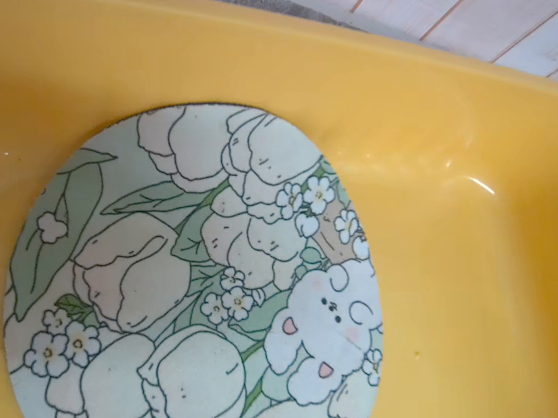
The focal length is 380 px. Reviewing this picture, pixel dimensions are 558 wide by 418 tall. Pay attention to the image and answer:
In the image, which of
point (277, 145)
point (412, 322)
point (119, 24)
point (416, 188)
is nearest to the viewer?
point (119, 24)

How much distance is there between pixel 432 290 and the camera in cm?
23.5

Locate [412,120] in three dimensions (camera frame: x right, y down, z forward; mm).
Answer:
(66, -41, 212)

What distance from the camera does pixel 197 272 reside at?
164 millimetres

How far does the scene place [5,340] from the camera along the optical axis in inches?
4.89

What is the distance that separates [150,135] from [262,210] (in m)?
0.060

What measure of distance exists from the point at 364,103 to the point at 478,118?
7.0 centimetres

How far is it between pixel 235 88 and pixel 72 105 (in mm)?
68

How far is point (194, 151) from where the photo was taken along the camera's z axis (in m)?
0.173

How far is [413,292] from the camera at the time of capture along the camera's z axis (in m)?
0.228

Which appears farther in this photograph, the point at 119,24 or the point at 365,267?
the point at 365,267

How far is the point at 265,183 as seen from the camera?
0.607 ft

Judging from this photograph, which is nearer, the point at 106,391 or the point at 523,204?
the point at 106,391

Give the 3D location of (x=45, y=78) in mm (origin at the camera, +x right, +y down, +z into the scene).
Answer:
(-87, -45, 138)

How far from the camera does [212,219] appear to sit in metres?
0.173

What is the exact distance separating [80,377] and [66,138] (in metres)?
0.093

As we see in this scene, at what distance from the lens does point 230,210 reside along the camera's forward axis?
17.7 centimetres

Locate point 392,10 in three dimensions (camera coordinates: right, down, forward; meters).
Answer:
(0.080, -0.134, 0.312)

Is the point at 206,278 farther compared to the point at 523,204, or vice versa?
the point at 523,204

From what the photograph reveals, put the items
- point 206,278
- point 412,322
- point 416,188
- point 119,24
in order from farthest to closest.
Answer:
point 416,188 → point 412,322 → point 206,278 → point 119,24

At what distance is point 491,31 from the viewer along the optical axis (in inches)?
13.26

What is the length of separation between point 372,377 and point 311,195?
0.089 metres

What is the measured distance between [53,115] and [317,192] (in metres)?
0.123
